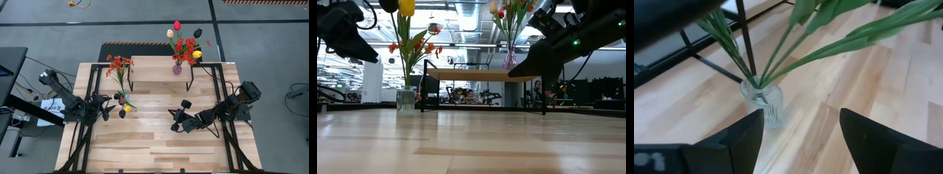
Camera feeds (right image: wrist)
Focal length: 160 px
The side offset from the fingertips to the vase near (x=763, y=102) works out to 46 millimetres to the left.
